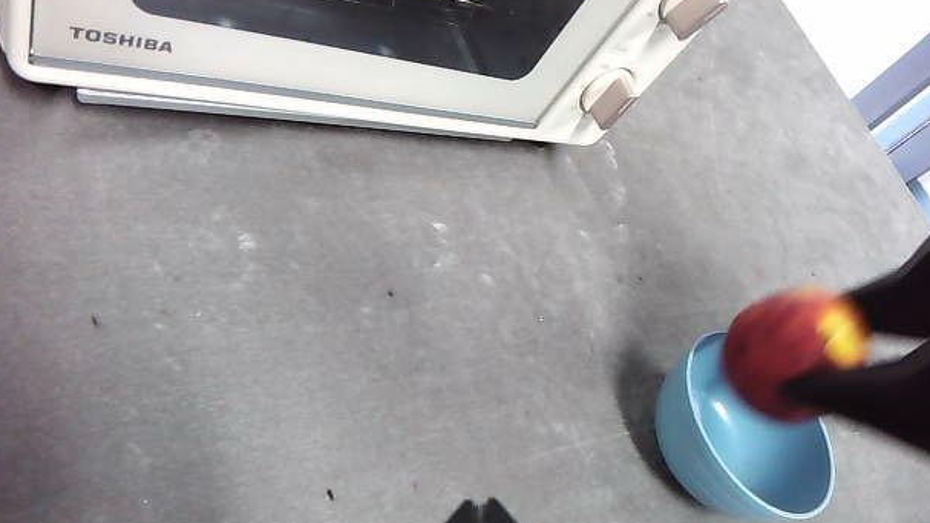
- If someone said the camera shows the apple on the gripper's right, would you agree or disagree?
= agree
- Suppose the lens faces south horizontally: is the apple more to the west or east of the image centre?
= west
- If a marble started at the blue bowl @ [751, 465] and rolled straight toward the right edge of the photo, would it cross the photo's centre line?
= no
